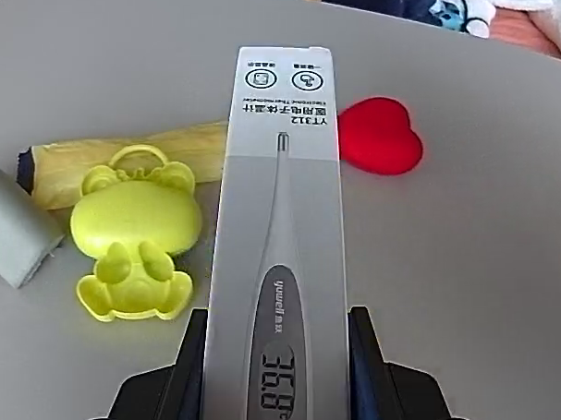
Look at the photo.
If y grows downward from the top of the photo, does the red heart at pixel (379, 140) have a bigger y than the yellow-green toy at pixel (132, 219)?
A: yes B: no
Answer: B
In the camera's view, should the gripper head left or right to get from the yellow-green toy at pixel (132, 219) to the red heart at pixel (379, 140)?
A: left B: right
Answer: B
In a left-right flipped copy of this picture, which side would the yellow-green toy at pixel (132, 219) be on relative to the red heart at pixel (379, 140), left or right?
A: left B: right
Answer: B
